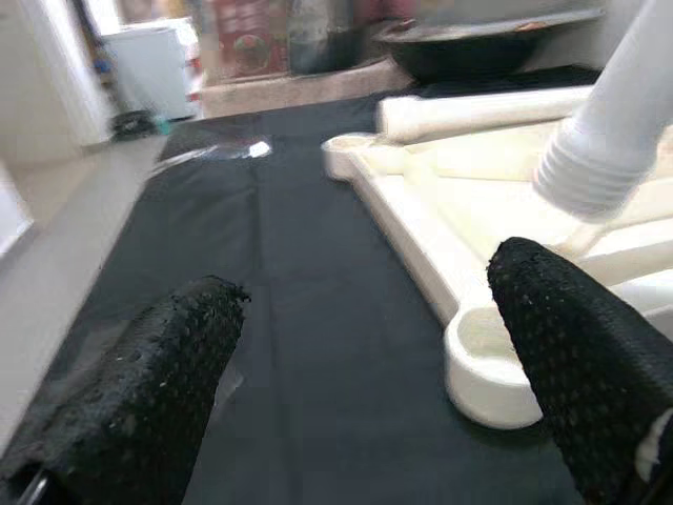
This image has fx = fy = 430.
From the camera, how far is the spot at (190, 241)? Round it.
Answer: 41 centimetres
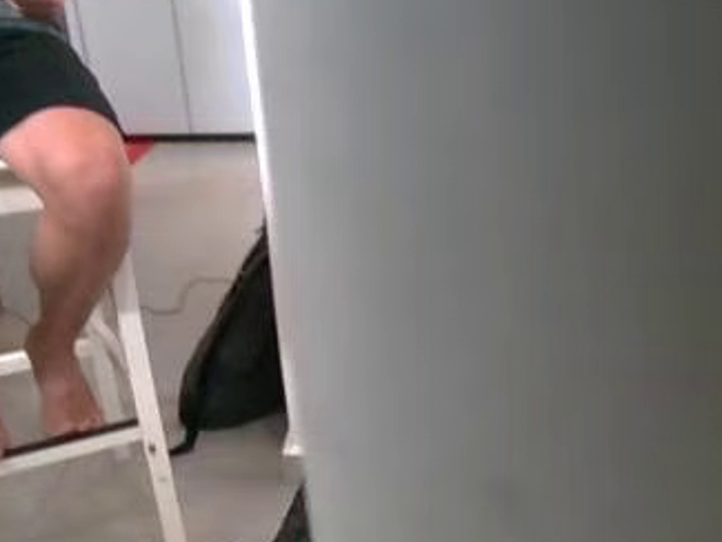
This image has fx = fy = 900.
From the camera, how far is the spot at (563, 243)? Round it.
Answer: 4 centimetres
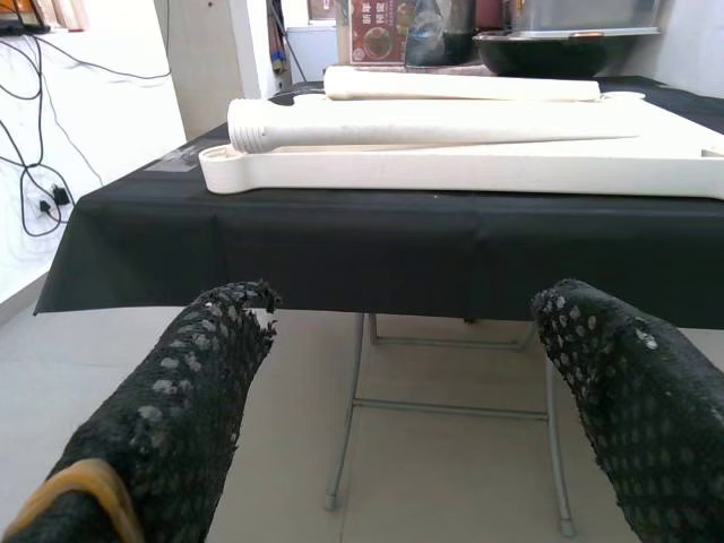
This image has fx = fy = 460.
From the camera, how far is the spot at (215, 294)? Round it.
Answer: 9 centimetres
